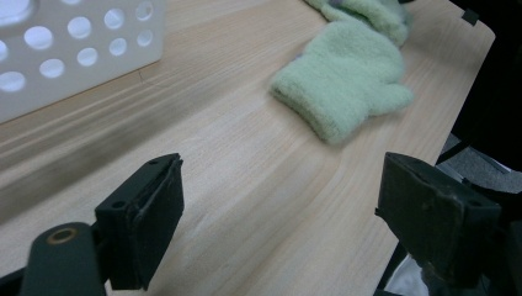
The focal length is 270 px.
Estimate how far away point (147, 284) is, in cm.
6.7
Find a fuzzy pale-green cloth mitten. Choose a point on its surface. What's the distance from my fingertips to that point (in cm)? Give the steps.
Where the fingertips would meet: pixel (283, 165), depth ≈ 11.4 cm
Fuzzy pale-green cloth mitten: pixel (337, 84), depth ≈ 17.8 cm
Ahead = object depth - fingertip depth = 17.8 - 11.4 = 6.4 cm
Right of the fingertips ≈ 4.2 cm
Down from the fingertips ≈ -5.0 cm
Straight-line distance = √(ahead² + right² + down²) = √(6.4² + 4.2² + (-5.0)²) = 9.1 cm
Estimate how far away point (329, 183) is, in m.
0.15
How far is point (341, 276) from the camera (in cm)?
12.5
